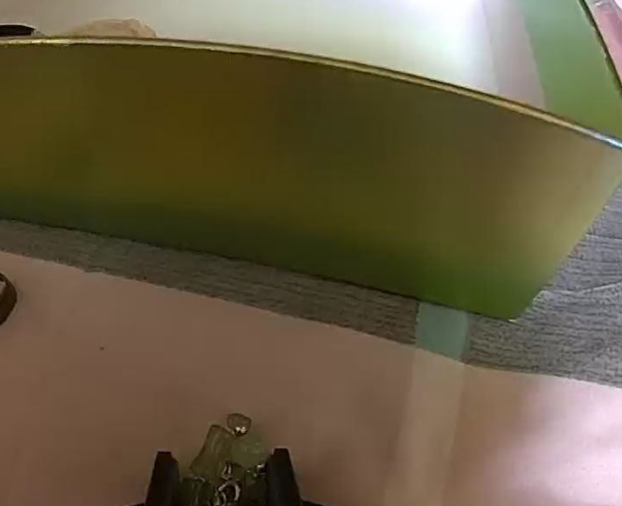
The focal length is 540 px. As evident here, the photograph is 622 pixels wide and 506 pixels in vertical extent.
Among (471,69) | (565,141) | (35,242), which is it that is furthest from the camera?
(471,69)

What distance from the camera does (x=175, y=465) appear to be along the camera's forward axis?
4.16 inches

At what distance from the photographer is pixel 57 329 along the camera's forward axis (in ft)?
0.447

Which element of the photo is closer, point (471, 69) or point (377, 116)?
point (377, 116)

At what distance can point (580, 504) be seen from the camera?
12.2 centimetres

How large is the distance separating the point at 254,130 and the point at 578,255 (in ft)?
0.399

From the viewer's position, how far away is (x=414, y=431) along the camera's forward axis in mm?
130

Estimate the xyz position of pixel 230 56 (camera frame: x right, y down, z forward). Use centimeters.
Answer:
(-1.4, -3.7, 9.5)

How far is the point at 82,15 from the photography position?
0.746 ft

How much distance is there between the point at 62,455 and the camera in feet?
0.383

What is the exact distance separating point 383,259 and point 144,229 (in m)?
0.068

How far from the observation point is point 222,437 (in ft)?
0.393

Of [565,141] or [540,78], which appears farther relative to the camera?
[540,78]

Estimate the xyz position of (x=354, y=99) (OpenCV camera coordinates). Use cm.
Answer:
(0.9, -2.9, 10.0)

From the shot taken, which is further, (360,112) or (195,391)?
(195,391)

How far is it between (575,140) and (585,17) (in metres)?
0.057

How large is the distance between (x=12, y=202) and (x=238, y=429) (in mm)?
99

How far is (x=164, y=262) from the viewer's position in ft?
0.496

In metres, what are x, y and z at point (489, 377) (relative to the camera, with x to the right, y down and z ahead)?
(0.050, 0.033, 0.140)

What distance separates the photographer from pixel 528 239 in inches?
4.76

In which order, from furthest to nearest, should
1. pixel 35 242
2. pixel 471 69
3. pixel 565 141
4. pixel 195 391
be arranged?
pixel 471 69 > pixel 35 242 > pixel 195 391 > pixel 565 141

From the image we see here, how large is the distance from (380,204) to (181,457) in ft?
0.252

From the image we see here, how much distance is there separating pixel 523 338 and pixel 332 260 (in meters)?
0.061
